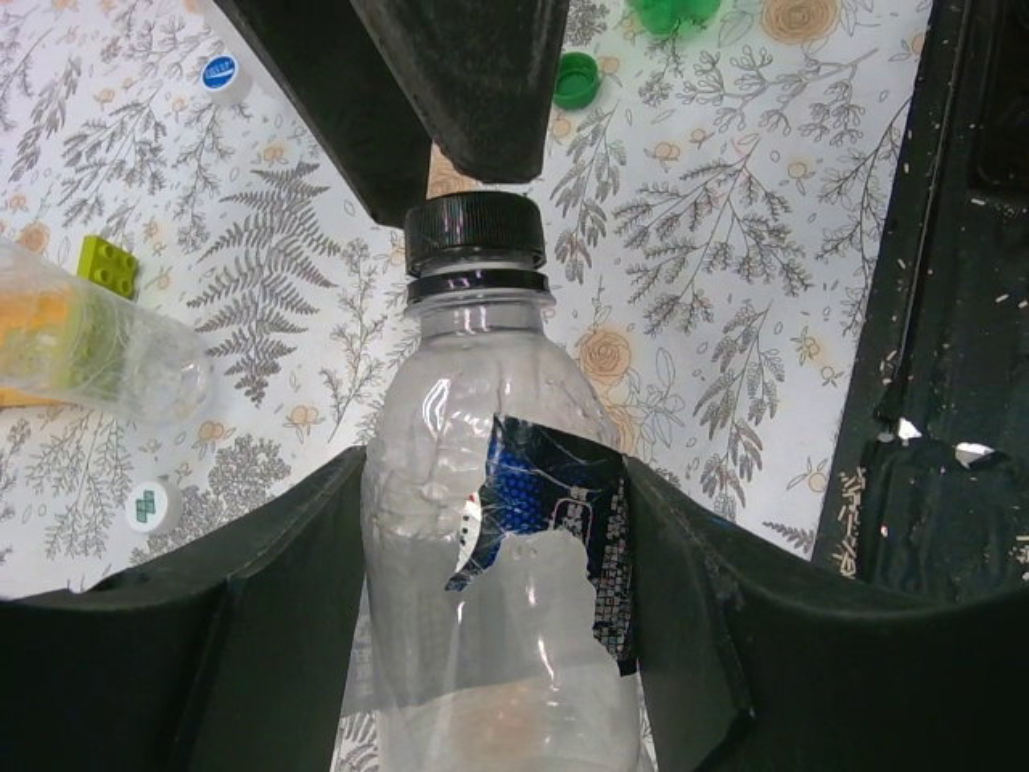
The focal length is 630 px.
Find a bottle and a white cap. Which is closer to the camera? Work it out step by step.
Bottle: pixel (499, 679), depth ≈ 10.5 cm
White cap: pixel (155, 502), depth ≈ 34.7 cm
Depths: 10.5 < 34.7
Closer: bottle
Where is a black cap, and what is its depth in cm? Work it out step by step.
Location: (484, 221)
Endpoints: (406, 237), (542, 227)
Apparent size = √((542 - 406)² + (237 - 227)²) = 136 px
Physical size ≈ 2.8 cm
Distance = focal length × physical size / apparent size = 630 × 2.8 / 136 = 13.0 cm
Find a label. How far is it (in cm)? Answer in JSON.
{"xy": [552, 481], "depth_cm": 10.8}
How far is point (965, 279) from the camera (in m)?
0.29
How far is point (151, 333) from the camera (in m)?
0.33
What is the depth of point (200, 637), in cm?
6.7
